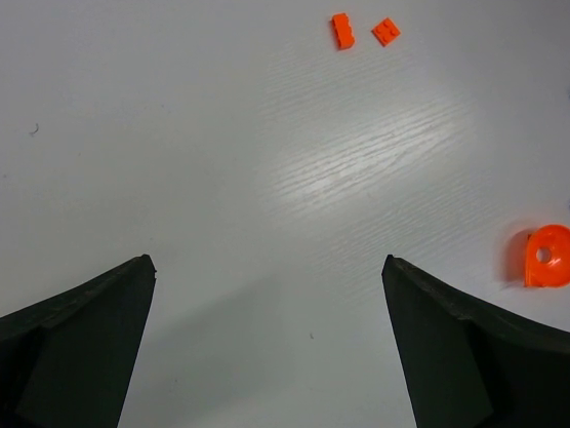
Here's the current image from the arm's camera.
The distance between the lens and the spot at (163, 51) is 11.2 inches.
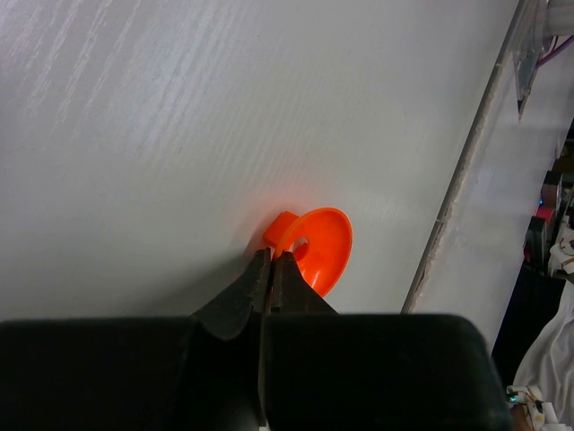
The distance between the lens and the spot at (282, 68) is 5.4 inches.
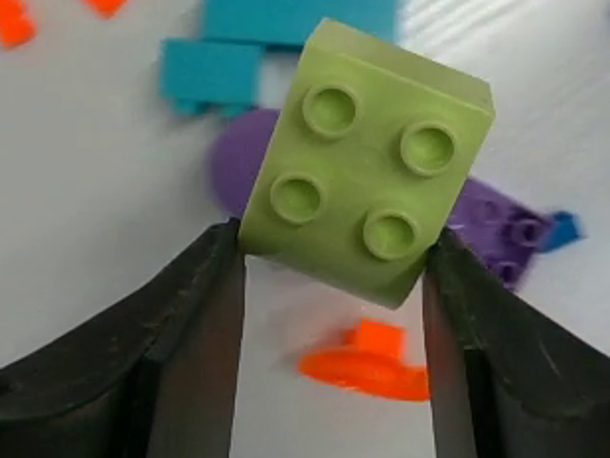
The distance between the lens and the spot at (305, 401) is 11.4 inches.
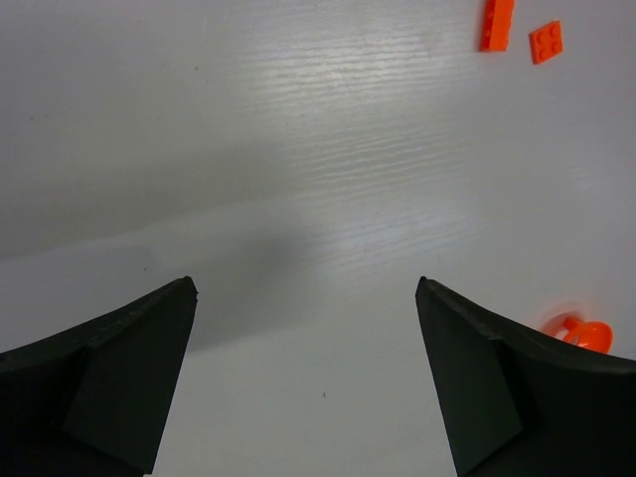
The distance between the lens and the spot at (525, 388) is 2.8 inches.
